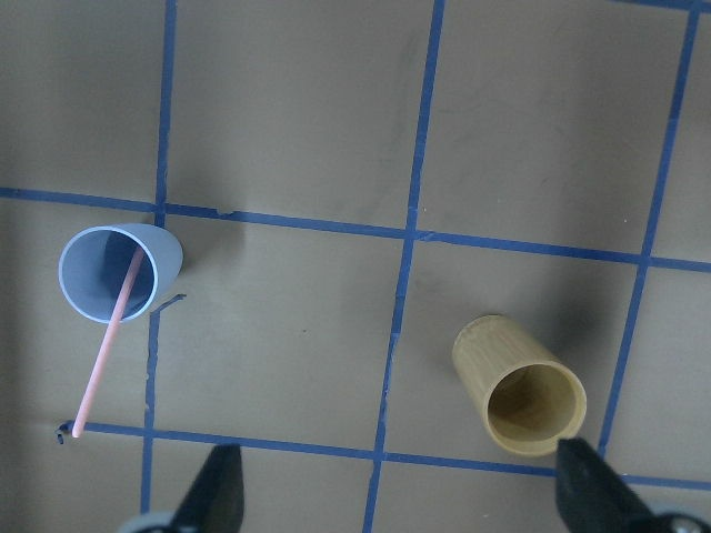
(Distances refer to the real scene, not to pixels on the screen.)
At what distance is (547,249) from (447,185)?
119 mm

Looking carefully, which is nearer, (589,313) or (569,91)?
(569,91)

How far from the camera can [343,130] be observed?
1.609ft

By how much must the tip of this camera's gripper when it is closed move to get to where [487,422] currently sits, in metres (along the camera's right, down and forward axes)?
(0.091, 0.066, 0.250)

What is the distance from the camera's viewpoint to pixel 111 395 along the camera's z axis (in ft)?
1.77

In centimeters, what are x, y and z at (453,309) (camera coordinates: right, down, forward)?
(9.7, 4.3, 52.3)

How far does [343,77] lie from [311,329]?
247 millimetres

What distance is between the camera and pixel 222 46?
0.48 meters

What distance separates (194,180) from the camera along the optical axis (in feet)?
1.64

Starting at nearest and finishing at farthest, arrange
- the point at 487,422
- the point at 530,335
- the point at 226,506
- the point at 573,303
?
the point at 226,506
the point at 487,422
the point at 530,335
the point at 573,303

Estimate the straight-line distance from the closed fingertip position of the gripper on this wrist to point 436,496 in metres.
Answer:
0.45

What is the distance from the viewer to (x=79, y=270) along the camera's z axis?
0.43m

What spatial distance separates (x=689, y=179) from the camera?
500 millimetres

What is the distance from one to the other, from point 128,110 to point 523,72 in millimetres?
372

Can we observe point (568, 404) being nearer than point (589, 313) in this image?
Yes

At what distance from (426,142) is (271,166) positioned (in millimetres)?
149

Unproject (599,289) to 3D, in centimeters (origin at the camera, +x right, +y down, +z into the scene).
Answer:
(24.3, 2.3, 52.0)

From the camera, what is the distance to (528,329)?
528 millimetres

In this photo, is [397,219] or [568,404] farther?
[397,219]

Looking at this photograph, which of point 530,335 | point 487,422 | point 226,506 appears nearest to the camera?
point 226,506

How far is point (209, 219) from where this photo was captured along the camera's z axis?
1.660ft

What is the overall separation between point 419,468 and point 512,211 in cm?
28.8

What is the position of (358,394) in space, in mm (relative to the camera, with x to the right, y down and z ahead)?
(0, 134, 540)

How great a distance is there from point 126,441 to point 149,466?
3.7 cm

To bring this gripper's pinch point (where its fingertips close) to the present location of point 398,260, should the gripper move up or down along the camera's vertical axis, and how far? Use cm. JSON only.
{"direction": "up", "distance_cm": 6.4}

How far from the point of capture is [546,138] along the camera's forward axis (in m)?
0.49

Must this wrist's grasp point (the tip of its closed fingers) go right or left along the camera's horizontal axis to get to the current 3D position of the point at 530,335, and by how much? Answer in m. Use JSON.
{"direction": "right", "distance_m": 0.149}
